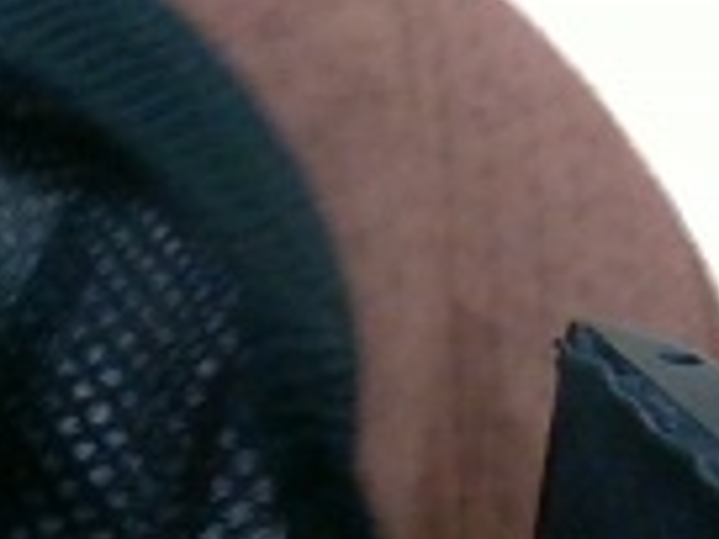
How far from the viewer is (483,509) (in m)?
0.099

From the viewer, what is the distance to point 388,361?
3.86 inches

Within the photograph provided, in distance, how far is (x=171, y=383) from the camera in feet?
0.336

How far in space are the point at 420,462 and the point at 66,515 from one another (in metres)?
0.032

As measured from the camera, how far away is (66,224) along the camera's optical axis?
107 mm

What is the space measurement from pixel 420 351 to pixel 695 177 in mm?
95

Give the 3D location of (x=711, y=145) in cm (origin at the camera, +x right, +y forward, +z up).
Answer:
(5.0, 18.4, 1.8)

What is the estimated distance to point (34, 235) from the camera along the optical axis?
0.352ft

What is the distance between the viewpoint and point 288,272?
3.86 inches

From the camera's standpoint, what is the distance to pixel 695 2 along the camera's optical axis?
7.75 inches

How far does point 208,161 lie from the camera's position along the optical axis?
3.82 inches

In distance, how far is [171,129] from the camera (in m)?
0.096

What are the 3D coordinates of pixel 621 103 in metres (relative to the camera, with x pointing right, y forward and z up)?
(0.038, 0.184, 0.024)

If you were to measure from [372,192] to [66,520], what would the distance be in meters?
0.040

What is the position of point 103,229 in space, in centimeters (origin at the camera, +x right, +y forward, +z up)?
(-2.4, 10.6, 0.4)
